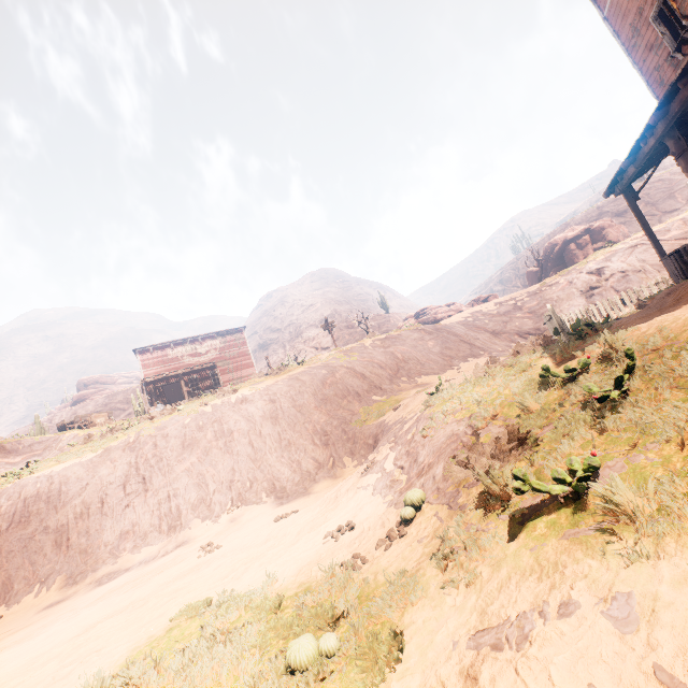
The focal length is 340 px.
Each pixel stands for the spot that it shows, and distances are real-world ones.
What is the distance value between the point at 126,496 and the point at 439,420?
13.9m

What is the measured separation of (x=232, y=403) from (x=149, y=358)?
18.5m

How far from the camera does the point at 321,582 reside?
5.17m

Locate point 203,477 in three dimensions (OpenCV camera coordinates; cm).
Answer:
(-605, 577, 1483)

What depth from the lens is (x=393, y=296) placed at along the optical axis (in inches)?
3083

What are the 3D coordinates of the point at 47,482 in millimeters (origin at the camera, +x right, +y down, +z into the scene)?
(-12658, 5904, 14703)

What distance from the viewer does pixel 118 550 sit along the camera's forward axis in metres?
12.8

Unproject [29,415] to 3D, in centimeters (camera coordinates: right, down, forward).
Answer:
(-7284, 1656, 7969)

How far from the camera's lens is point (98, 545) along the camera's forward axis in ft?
42.8

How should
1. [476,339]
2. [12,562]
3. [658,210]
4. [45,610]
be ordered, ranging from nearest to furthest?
1. [45,610]
2. [12,562]
3. [476,339]
4. [658,210]

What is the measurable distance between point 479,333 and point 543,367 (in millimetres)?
23515

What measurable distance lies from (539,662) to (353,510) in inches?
239

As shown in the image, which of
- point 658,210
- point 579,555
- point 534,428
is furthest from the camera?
point 658,210

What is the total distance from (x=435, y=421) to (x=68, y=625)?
9662mm

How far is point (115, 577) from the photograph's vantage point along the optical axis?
35.9 ft

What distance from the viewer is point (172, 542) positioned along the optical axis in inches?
489

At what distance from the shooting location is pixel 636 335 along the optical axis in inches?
208

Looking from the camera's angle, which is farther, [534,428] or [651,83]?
[651,83]

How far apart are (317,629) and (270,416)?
13668mm

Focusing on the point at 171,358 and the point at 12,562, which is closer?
the point at 12,562

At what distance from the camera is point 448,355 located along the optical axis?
21.4 meters

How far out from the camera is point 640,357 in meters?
4.69

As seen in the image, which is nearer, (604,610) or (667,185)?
(604,610)
